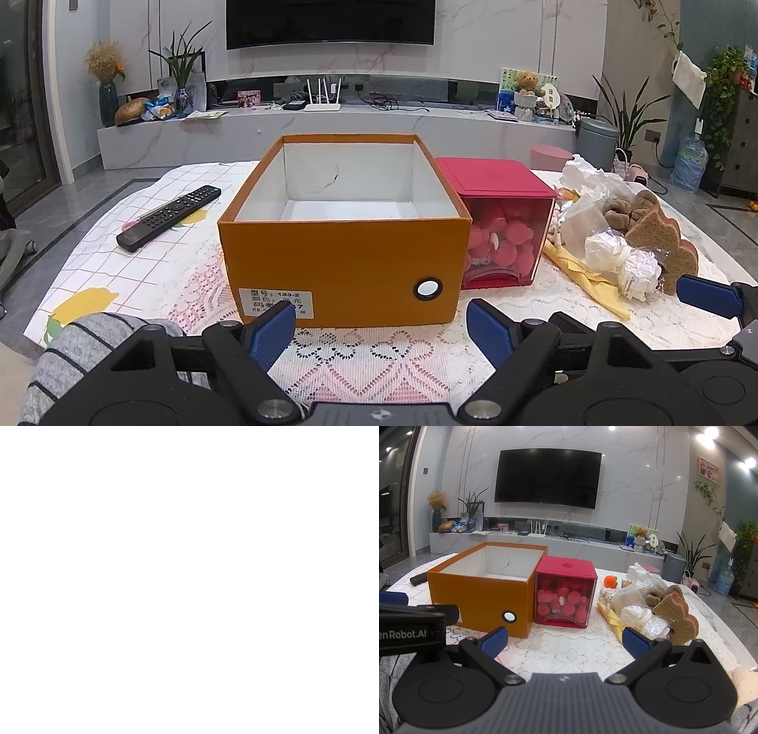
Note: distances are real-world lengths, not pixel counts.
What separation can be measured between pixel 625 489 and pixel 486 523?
1724 millimetres

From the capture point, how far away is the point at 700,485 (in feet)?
4.996

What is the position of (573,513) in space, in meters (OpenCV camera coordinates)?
(0.083, -0.796, 1.874)

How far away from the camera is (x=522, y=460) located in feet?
5.137

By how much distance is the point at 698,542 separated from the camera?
1.793 metres

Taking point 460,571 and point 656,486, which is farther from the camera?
point 656,486

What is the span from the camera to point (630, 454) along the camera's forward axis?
151.5 centimetres

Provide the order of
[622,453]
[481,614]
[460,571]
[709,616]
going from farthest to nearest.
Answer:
[622,453] > [709,616] > [460,571] > [481,614]

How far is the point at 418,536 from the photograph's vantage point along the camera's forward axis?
1761 mm

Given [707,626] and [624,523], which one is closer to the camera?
[707,626]

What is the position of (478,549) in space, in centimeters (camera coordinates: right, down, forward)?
(-25.8, -10.5, 47.4)

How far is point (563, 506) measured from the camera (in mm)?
1846

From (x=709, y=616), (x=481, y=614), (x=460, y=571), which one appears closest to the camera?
(x=481, y=614)

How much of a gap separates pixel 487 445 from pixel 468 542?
4.314ft

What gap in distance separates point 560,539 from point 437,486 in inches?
80.50

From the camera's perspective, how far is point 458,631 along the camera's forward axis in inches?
11.66

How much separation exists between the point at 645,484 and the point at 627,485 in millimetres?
226

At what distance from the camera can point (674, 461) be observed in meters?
1.455

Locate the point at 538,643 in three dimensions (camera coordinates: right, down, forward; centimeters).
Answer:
(-4.9, 10.7, 31.3)

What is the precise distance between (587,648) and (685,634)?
0.213 m

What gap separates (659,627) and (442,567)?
469mm

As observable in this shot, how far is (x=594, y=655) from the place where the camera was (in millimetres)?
300
